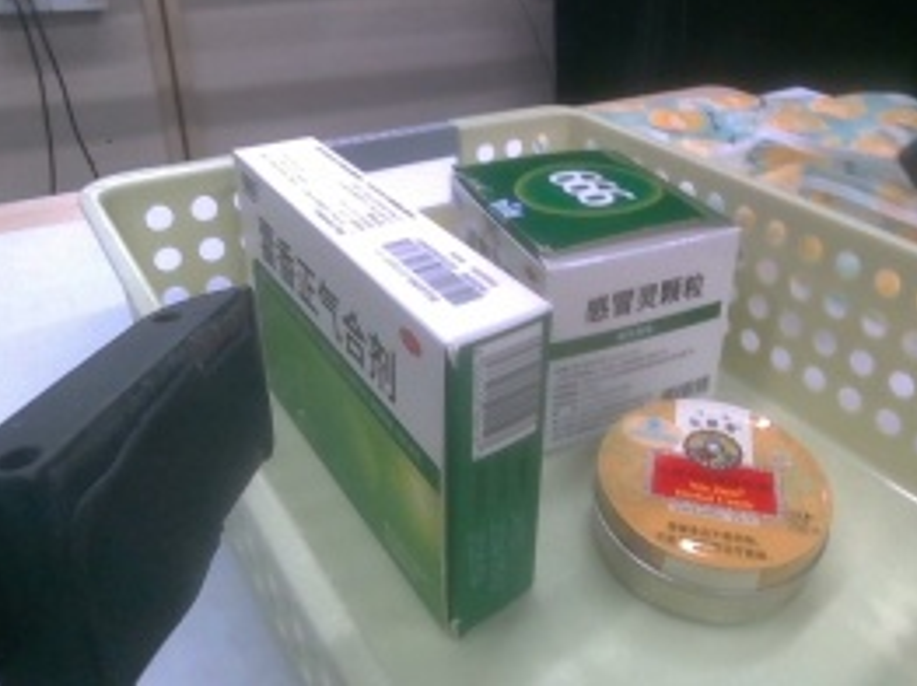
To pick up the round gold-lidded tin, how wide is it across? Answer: 0.066 meters
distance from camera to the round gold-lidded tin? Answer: 0.213 meters
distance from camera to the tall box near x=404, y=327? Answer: 0.176 meters
